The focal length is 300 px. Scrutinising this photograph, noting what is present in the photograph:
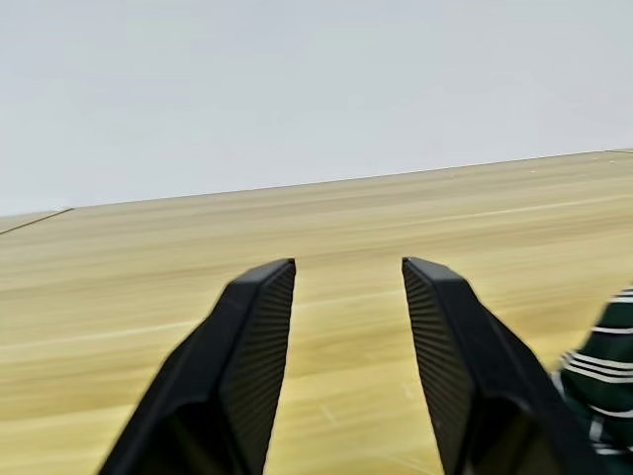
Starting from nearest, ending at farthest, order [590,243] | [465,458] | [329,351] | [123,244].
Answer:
[465,458]
[329,351]
[590,243]
[123,244]

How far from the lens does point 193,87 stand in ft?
1.762

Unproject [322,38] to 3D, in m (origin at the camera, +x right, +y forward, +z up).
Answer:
(-0.002, 0.536, 0.385)

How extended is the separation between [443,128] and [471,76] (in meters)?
0.104

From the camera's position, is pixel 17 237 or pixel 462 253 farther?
pixel 17 237

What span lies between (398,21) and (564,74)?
38.3 cm

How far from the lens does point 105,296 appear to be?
0.310 m

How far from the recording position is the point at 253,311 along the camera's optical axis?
0.065 m

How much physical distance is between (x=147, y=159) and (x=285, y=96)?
0.290 meters

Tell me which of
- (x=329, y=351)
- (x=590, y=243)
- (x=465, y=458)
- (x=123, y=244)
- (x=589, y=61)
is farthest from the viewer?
(x=589, y=61)

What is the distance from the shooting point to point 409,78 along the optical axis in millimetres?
586

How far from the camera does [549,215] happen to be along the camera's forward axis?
0.414 meters

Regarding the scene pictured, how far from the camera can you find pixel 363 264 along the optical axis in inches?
12.95

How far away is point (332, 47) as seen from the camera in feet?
1.786

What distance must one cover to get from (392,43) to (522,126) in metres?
0.345

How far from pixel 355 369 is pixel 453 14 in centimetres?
66.7

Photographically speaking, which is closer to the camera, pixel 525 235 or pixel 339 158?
pixel 525 235

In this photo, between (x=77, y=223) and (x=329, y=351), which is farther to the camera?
(x=77, y=223)

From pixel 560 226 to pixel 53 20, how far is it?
807 mm

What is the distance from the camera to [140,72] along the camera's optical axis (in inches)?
20.32

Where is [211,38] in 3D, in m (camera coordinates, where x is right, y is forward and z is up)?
(-0.193, 0.512, 0.369)

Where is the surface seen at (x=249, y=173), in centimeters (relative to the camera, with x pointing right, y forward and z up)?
(-15.2, 61.3, 16.5)

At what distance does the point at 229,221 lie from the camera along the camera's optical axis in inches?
20.14
